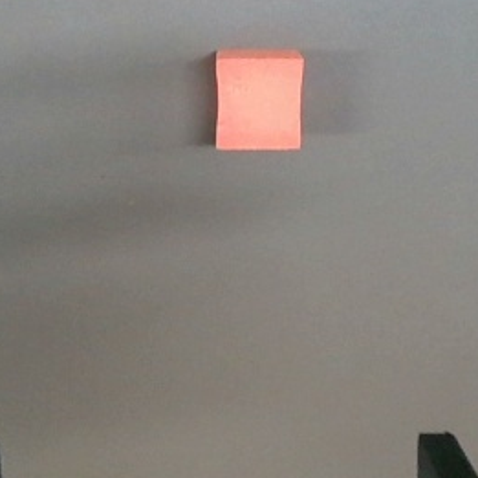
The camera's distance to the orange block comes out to 491 mm.
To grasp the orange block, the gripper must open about 57 mm.
